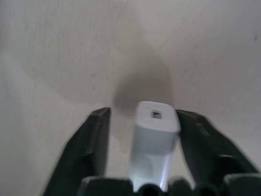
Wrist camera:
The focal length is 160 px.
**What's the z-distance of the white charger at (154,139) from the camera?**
I'd estimate 0.083 metres.

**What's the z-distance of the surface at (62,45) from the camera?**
I'd estimate 0.110 metres.

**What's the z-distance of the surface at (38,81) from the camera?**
I'd estimate 0.122 metres.

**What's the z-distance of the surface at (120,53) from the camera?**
I'd estimate 0.105 metres.

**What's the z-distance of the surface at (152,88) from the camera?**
I'd estimate 0.108 metres.

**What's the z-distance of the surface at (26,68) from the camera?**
I'd estimate 0.120 metres.

